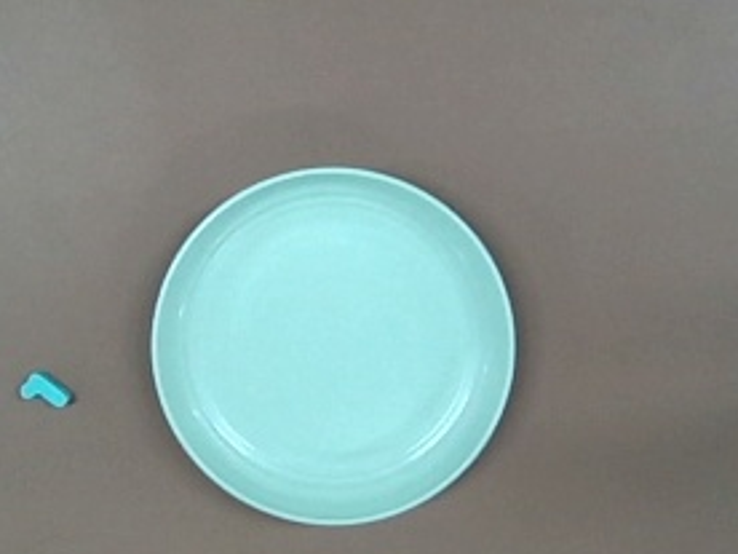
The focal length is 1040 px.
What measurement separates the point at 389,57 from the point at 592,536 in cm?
30.0

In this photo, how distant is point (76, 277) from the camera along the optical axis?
0.587 m

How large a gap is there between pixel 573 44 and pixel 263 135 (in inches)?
7.12

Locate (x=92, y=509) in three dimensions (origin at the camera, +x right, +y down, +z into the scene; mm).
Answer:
(-162, 136, 602)

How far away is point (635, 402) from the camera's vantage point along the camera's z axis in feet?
1.974

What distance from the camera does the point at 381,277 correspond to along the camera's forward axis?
23.10 inches

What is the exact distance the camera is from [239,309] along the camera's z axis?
0.586 metres

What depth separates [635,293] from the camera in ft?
1.953

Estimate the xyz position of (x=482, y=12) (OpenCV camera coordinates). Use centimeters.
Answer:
(6.3, -14.8, 57.7)

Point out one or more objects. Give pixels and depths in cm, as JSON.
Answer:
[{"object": "green plate", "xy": [332, 343], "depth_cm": 59.0}]

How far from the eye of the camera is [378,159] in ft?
1.916

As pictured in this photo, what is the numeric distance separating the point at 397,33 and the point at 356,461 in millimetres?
244

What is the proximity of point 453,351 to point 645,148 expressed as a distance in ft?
0.518

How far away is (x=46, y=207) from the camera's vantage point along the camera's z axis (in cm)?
58.2

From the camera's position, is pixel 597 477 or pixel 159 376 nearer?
pixel 159 376

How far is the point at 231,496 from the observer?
1.977 feet
